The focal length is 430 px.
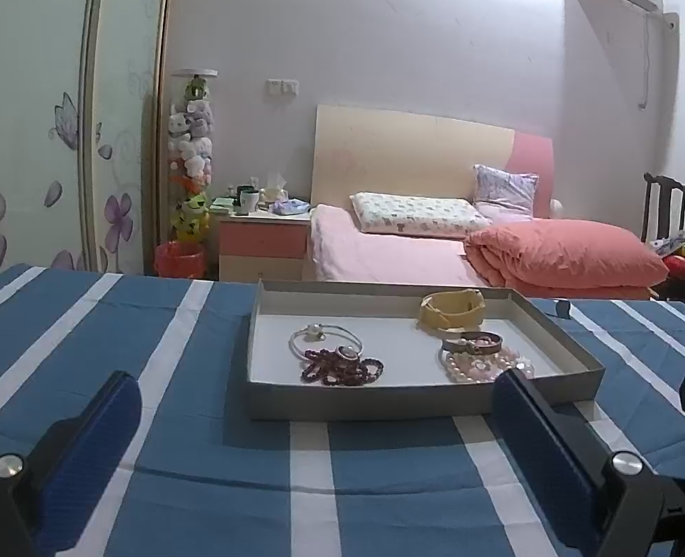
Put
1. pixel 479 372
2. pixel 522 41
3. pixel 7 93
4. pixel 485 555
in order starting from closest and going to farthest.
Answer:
pixel 485 555
pixel 479 372
pixel 7 93
pixel 522 41

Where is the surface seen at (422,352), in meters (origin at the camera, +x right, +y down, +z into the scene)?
(0.082, 0.076, 0.429)

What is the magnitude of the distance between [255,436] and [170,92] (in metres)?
2.229

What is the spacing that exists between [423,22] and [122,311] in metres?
2.361

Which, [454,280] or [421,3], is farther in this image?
[421,3]

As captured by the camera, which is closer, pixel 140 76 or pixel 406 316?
pixel 406 316

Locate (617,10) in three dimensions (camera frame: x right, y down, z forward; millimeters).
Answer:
(2029, -1883, 2149)

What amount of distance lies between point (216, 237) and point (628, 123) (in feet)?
9.538

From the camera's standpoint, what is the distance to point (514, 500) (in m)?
0.246

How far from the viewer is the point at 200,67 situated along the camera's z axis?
205.4 cm

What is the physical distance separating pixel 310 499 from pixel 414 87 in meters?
2.376

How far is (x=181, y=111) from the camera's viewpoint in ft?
6.443

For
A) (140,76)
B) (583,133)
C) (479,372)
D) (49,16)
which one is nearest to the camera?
(479,372)

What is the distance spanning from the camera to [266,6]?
78.17 inches

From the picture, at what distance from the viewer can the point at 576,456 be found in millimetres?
72

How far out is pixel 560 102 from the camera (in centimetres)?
234.5

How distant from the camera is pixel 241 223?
205.2cm

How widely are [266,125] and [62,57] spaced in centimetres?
127.7

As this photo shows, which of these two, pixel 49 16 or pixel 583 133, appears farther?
pixel 583 133

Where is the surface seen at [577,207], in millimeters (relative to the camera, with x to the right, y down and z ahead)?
(1620, -463, 2594)

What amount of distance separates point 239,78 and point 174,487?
2.289m

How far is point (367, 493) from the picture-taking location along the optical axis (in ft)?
0.823

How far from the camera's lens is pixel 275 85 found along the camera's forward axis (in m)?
2.148
